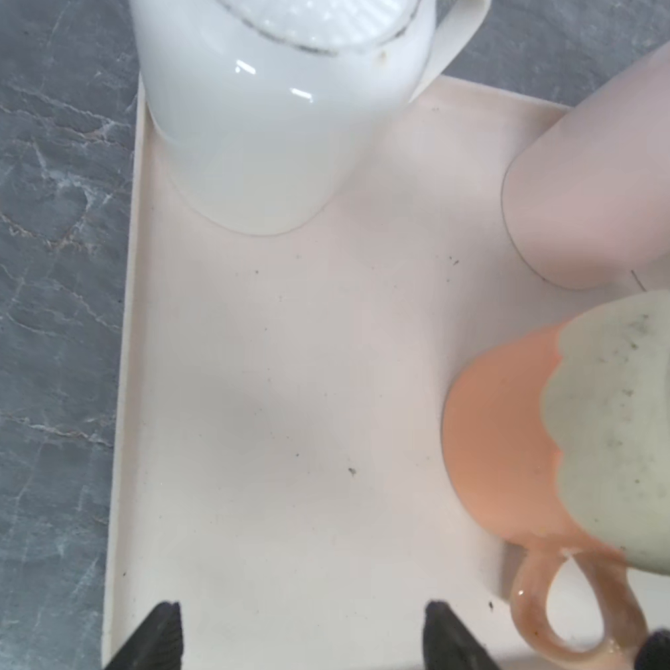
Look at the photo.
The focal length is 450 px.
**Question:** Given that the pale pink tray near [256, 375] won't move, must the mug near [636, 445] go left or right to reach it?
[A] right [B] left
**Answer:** [B]

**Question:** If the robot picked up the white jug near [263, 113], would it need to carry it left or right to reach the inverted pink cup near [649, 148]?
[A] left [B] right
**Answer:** [B]

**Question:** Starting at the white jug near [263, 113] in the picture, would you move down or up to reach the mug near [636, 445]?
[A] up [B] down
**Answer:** [B]

